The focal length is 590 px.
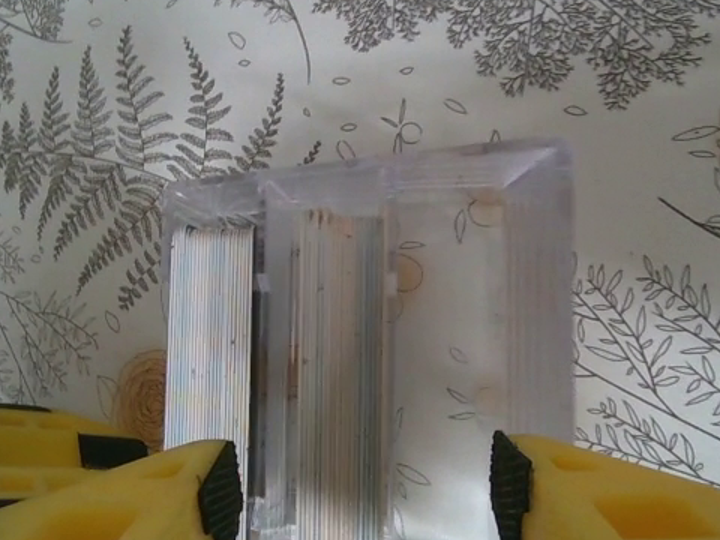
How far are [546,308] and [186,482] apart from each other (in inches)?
4.37

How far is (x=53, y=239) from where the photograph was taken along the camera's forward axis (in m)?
0.226

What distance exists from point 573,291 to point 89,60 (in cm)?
19.6

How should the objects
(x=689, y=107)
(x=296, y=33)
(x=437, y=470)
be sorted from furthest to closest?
(x=296, y=33) → (x=437, y=470) → (x=689, y=107)

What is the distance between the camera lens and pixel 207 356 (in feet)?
0.446

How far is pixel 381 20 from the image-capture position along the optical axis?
178 millimetres

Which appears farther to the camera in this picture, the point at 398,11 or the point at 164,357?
the point at 164,357

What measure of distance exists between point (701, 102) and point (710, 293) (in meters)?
0.048

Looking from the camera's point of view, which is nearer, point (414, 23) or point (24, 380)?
point (414, 23)

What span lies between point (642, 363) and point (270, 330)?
3.69 inches

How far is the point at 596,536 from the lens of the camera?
0.204 ft

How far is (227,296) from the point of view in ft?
0.440

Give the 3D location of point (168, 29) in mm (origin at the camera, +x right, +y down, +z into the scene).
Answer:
(-70, -88, 209)

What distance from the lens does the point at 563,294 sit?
157 millimetres

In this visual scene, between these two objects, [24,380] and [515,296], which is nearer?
[515,296]

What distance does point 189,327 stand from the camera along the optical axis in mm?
138

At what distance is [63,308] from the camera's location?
0.729ft

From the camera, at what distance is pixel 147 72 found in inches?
8.33

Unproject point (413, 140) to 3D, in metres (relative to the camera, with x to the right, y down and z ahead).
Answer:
(0.016, -0.039, 0.173)

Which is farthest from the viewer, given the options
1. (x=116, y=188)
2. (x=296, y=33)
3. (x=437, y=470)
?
(x=116, y=188)

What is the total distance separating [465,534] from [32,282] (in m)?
0.184

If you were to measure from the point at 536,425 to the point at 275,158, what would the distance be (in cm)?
11.3

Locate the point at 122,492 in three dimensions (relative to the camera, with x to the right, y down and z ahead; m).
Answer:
(-0.029, 0.027, 0.073)
